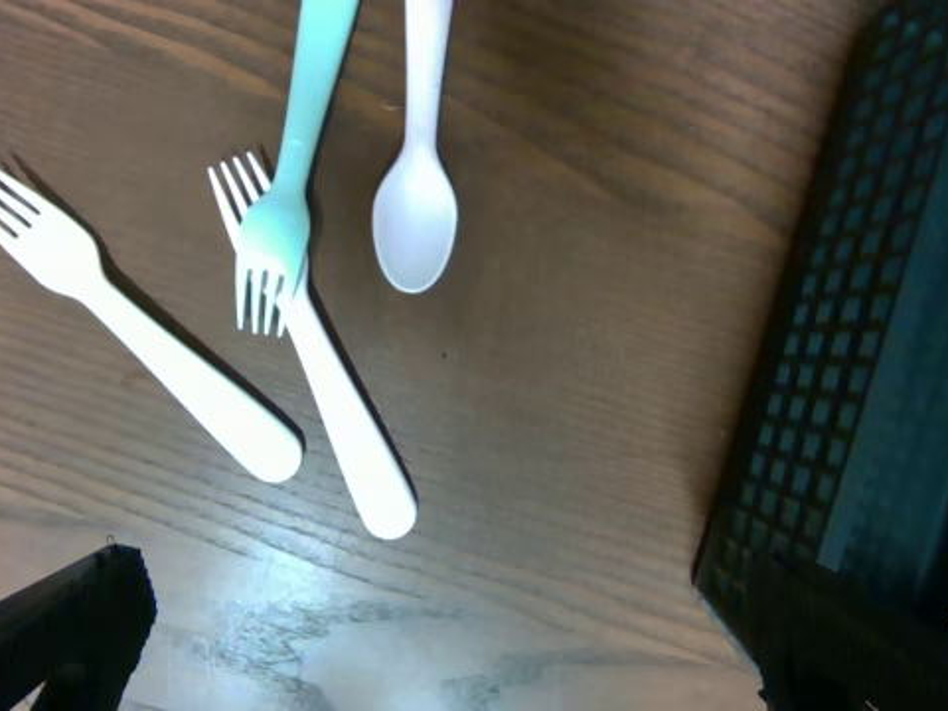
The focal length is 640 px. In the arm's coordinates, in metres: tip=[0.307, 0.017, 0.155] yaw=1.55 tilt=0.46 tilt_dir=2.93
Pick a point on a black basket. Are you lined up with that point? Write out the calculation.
Black basket: pixel (895, 476)
Going straight down, the gripper lands at: (399, 438)
Gap right in the image: about 0.215 m
Gap up in the image: about -0.016 m
Image right, in the arm's axes = (cos(yaw), sin(yaw)) = (cos(1.55), sin(1.55)) = (0.021, 1.000)
Image up, in the arm's axes = (-sin(yaw), cos(yaw)) = (-1.000, 0.021)
Move = gap right * image right + gap up * image up = 0.215 * (0.021, 1.000) + (-0.016) * (-1.000, 0.021) = (0.021, 0.215) m
New position = tip + move = (0.307, 0.017) + (0.021, 0.215) = (0.328, 0.232) m
Length of the move = sqrt(0.021^2 + 0.215^2) = 0.216 m
Lined up (within 0.02 m)? 0.216 >= 0.02, so no
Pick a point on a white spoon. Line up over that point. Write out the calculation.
White spoon: pixel (417, 206)
Going straight down, the gripper lands at: (399, 438)
Gap right in the image: about 0.005 m
Gap up in the image: about 0.092 m
Image right, in the arm's axes = (cos(yaw), sin(yaw)) = (cos(1.55), sin(1.55)) = (0.021, 1.000)
Image up, in the arm's axes = (-sin(yaw), cos(yaw)) = (-1.000, 0.021)
Move = gap right * image right + gap up * image up = 0.005 * (0.021, 1.000) + 0.092 * (-1.000, 0.021) = (-0.092, 0.007) m
New position = tip + move = (0.307, 0.017) + (-0.092, 0.007) = (0.215, 0.024) m
Length of the move = sqrt((-0.092)^2 + 0.007^2) = 0.092 m
Lined up to begin with (within 0.02 m)? 0.092 >= 0.02, so no
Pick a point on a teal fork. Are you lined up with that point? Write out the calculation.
Teal fork: pixel (271, 245)
Going straight down, the gripper lands at: (399, 438)
Gap right in the image: about -0.050 m
Gap up in the image: about 0.074 m
Image right, in the arm's axes = (cos(yaw), sin(yaw)) = (cos(1.55), sin(1.55)) = (0.021, 1.000)
Image up, in the arm's axes = (-sin(yaw), cos(yaw)) = (-1.000, 0.021)
Move = gap right * image right + gap up * image up = -0.050 * (0.021, 1.000) + 0.074 * (-1.000, 0.021) = (-0.075, -0.048) m
New position = tip + move = (0.307, 0.017) + (-0.075, -0.048) = (0.232, -0.031) m
Length of the move = sqrt((-0.075)^2 + (-0.048)^2) = 0.089 m
Lined up (within 0.02 m)? 0.089 >= 0.02, so no
